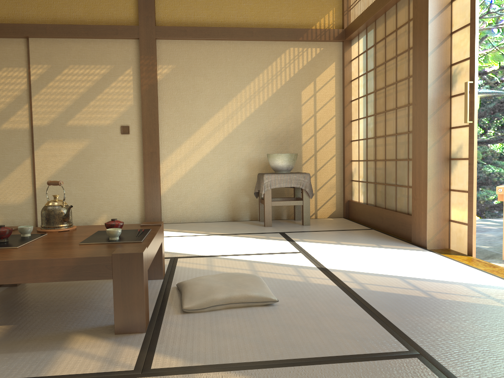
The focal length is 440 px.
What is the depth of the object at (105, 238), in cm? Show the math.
Edge pixels: (79, 244), (150, 229)
Physical size ~ 38.8 cm
Size in pixels = sqrt((150 - 79)**2 + (244 - 229)**2) = 73 px
Depth = focal length * physical size / size in pixels = 440 * 38.8 / 73 = 233.9 cm
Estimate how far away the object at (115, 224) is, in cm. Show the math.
Edge pixels: (104, 223), (123, 223)
Physical size ~ 10.4 cm
Size in pixels = 123 - 104 = 19 px
Depth = focal length * physical size / size in pixels = 440 * 10.4 / 19 = 240.8 cm
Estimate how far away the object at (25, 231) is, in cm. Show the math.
Edge pixels: (17, 228), (33, 228)
Physical size ~ 8.3 cm
Size in pixels = 33 - 17 = 16 px
Depth = focal length * physical size / size in pixels = 440 * 8.3 / 16 = 228.3 cm
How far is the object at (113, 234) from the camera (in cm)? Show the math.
Edge pixels: (106, 230), (121, 230)
Physical size ~ 7.9 cm
Size in pixels = 121 - 106 = 15 px
Depth = focal length * physical size / size in pixels = 440 * 7.9 / 15 = 231.7 cm
